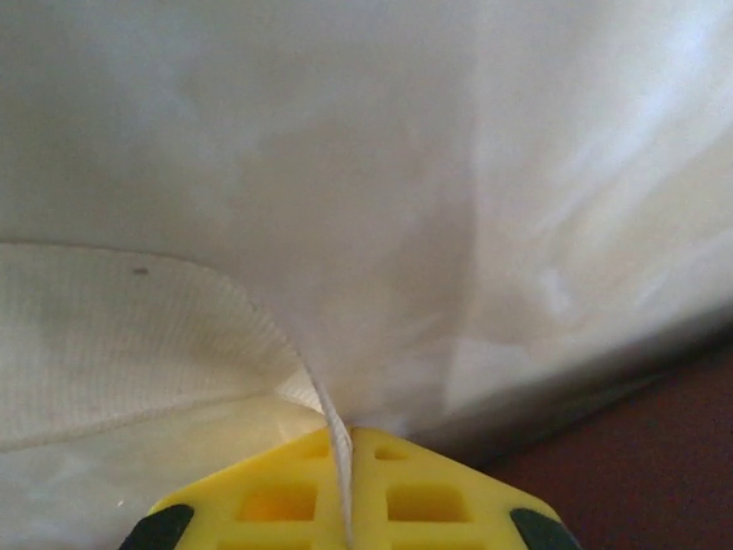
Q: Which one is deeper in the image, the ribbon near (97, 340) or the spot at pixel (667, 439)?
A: The spot at pixel (667, 439).
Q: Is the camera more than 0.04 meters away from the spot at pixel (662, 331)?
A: Yes.
